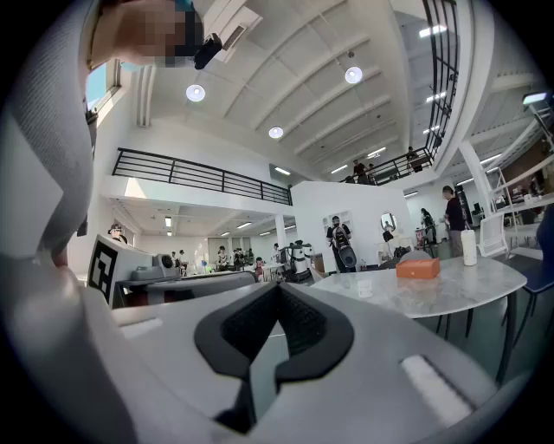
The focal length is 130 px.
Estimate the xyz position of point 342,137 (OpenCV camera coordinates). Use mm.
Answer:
(3249, -4213, 5857)

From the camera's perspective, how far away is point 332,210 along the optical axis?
4.21 m

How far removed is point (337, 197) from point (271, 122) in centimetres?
420.4

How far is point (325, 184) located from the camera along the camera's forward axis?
447.4 cm

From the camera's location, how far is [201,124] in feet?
11.77

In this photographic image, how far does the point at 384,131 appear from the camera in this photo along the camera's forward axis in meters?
5.08

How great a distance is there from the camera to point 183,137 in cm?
313.2

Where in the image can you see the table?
(450, 296)

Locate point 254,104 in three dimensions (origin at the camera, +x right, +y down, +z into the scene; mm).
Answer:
(-955, -4242, 3948)

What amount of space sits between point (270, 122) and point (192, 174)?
395.4 cm

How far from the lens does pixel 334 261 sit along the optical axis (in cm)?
360.7

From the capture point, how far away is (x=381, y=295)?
0.49 metres

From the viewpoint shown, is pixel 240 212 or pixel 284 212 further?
pixel 284 212

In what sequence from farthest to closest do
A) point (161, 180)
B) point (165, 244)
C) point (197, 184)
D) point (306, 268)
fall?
1. point (165, 244)
2. point (306, 268)
3. point (197, 184)
4. point (161, 180)

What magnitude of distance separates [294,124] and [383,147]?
17.419 feet

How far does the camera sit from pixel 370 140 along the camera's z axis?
5.86 metres

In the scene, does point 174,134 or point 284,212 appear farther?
point 284,212

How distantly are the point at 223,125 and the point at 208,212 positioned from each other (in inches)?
134.19
